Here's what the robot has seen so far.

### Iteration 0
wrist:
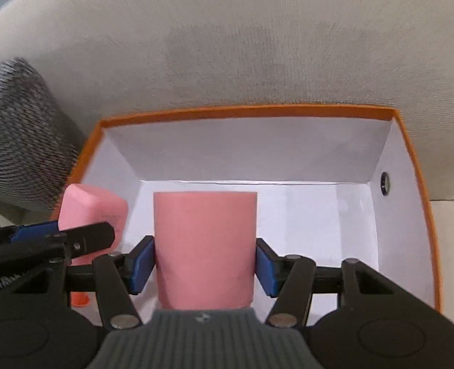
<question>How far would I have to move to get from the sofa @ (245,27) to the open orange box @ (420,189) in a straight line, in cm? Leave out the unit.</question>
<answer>18</answer>
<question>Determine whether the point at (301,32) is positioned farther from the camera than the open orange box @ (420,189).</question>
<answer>Yes.</answer>
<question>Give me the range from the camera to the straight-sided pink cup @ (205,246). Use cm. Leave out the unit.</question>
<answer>11</answer>

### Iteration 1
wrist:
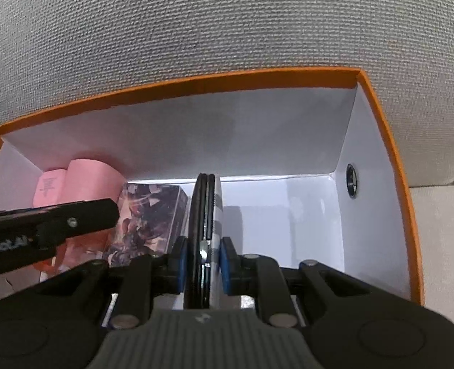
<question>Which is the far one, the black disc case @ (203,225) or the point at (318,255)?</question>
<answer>point at (318,255)</answer>

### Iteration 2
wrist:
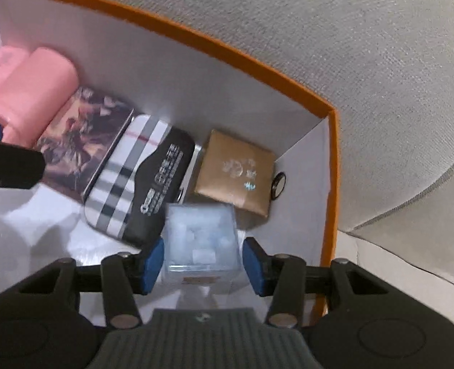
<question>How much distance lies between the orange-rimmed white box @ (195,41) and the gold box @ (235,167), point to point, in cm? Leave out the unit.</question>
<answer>8</answer>
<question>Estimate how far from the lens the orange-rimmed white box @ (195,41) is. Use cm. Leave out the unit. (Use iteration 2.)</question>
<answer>13</answer>
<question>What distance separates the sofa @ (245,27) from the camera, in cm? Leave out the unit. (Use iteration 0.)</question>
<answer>19</answer>
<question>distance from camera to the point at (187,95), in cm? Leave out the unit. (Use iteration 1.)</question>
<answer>15</answer>
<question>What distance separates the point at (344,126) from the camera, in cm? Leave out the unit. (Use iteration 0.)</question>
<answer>21</answer>
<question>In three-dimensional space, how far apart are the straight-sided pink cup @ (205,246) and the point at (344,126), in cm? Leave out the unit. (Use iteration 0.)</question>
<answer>17</answer>
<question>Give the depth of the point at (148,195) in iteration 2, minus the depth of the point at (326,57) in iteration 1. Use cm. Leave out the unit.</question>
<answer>3</answer>
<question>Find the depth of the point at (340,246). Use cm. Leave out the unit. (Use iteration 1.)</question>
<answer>19</answer>
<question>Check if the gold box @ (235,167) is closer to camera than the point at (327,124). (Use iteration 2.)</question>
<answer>No.</answer>
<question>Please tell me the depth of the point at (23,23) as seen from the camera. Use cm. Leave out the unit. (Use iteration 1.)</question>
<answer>12</answer>
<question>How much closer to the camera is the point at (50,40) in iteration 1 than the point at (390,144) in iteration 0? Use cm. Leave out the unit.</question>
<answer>8</answer>
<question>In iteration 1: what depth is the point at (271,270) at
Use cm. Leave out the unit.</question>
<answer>9</answer>
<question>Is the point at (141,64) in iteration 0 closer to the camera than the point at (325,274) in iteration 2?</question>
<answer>No.</answer>
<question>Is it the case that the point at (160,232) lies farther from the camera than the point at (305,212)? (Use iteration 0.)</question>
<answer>No.</answer>
